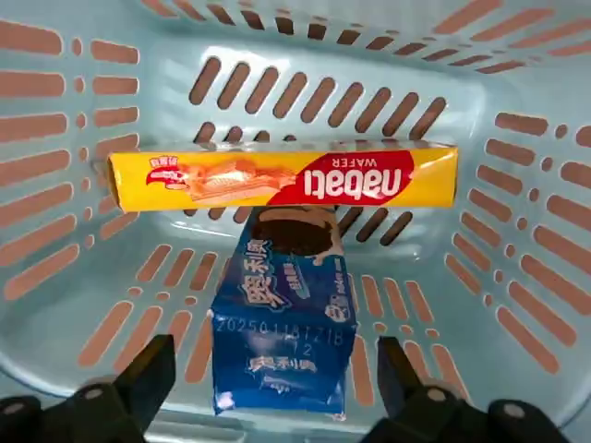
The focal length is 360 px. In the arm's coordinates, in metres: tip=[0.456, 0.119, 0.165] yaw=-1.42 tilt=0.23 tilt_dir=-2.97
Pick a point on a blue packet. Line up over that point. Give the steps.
Blue packet: at (282, 333)
Going straight down, the gripper lands at: (278, 342)
Offset right in the picture ~ 0.003 m
Offset up in the picture ~ 0.013 m
Picture right, in the arm's axes = (cos(yaw), sin(yaw)) = (cos(-1.42), sin(-1.42)) = (0.150, -0.989)
Picture up, in the arm's axes = (-sin(yaw), cos(yaw)) = (0.989, 0.150)
Move = offset right * picture right + offset up * picture up = 0.003 * (0.150, -0.989) + 0.013 * (0.989, 0.150) = (0.013, -0.001) m
Goal = tip + move = (0.456, 0.119) + (0.013, -0.001) = (0.469, 0.118) m
Length of the move = sqrt(0.013**2 + (-0.001)**2) = 0.013 m
Lined up before the move (within 0.02 m)? 0.013 < 0.02, so yes
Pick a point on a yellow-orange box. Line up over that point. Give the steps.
Yellow-orange box: at (282, 178)
Going straight down, the gripper lands at: (278, 342)
Offset right in the picture ~ 0.000 m
Offset up in the picture ~ 0.058 m
Picture right, in the arm's axes = (cos(yaw), sin(yaw)) = (cos(-1.42), sin(-1.42)) = (0.150, -0.989)
Picture up, in the arm's axes = (-sin(yaw), cos(yaw)) = (0.989, 0.150)
Move = offset right * picture right + offset up * picture up = 0.000 * (0.150, -0.989) + 0.058 * (0.989, 0.150) = (0.057, 0.009) m
Goal = tip + move = (0.456, 0.119) + (0.057, 0.009) = (0.513, 0.128) m
Length of the move = sqrt(0.057**2 + 0.009**2) = 0.058 m
Lined up before the move (within 0.02 m)? 0.058 >= 0.02, so no
